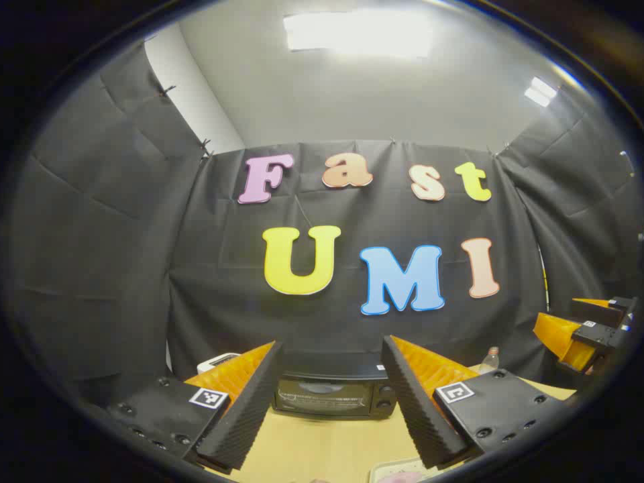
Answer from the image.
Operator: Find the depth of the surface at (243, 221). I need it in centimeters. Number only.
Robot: 105.4
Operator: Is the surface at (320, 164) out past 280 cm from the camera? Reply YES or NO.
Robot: NO
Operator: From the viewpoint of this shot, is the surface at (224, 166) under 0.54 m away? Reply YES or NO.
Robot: NO
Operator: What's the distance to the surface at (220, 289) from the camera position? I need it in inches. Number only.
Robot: 34.9
